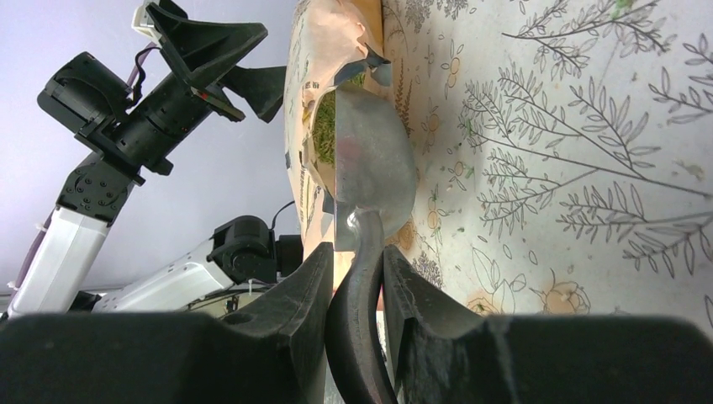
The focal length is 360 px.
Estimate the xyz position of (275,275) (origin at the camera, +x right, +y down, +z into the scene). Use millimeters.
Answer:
(-116, 95, 499)

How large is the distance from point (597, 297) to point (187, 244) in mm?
829

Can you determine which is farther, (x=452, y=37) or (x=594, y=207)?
(x=452, y=37)

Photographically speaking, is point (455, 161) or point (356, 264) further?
point (455, 161)

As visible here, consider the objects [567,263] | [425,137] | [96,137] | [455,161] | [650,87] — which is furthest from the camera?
[96,137]

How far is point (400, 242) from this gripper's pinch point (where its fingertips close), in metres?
0.133

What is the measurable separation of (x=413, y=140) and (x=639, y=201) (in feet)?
0.539

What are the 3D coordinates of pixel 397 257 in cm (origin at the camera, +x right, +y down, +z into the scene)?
(1.3, 1.7, 12.3)

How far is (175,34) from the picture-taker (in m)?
0.342

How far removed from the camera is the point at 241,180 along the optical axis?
0.779 m

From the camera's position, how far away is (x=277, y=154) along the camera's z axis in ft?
2.548

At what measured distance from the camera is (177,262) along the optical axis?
501 millimetres

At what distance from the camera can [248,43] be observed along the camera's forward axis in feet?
1.093

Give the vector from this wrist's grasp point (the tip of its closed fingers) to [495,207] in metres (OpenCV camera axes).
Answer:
(0.065, -0.018, 0.021)

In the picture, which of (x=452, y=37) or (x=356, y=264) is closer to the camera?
(x=356, y=264)

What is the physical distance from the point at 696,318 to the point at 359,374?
0.088 metres

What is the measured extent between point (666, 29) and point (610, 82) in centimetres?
1.9

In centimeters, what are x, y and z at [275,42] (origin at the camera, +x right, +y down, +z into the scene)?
(-16.1, -31.0, 68.7)

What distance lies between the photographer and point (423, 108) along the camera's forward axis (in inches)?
9.57

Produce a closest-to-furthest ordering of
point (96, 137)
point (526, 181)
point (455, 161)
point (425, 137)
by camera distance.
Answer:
point (526, 181)
point (455, 161)
point (425, 137)
point (96, 137)

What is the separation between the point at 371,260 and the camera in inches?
5.03

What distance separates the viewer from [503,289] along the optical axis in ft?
0.542

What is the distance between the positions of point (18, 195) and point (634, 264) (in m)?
0.940

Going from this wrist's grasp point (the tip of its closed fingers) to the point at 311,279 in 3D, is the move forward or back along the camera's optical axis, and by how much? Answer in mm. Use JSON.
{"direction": "back", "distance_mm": 48}

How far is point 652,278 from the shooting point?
0.103m

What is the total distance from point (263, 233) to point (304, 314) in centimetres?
44.4

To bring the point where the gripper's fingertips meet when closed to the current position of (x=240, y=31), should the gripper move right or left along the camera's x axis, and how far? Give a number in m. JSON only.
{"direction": "left", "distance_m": 0.111}
